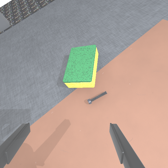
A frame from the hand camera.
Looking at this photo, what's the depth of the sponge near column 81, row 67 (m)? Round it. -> 0.22 metres
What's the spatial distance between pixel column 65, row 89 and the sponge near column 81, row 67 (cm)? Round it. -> 6 centimetres
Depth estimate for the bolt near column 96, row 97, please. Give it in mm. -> 204 millimetres
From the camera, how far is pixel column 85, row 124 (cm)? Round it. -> 19 centimetres
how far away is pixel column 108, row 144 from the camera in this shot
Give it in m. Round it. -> 0.17 metres
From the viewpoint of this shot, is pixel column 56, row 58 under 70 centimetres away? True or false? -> true
